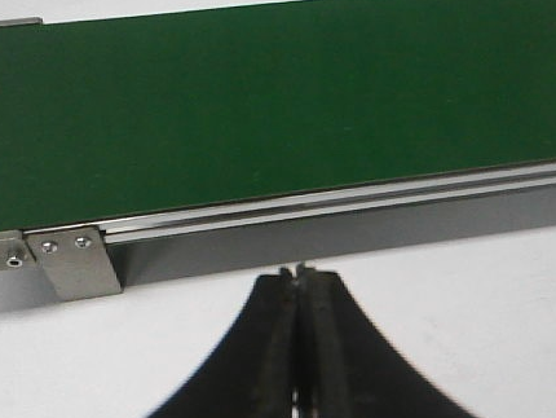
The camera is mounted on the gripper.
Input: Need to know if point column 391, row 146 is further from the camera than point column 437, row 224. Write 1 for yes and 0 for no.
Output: 0
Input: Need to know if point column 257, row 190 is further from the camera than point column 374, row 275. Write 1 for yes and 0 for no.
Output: 0
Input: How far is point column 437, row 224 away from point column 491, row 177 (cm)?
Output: About 7.0 centimetres
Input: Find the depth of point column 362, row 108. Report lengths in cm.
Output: About 35.1 centimetres
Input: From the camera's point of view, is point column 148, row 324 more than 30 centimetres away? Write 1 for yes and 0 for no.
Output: 1
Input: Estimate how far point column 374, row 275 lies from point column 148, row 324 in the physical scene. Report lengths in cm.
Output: About 13.1 centimetres
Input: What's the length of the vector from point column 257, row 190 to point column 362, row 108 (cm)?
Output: About 8.0 centimetres
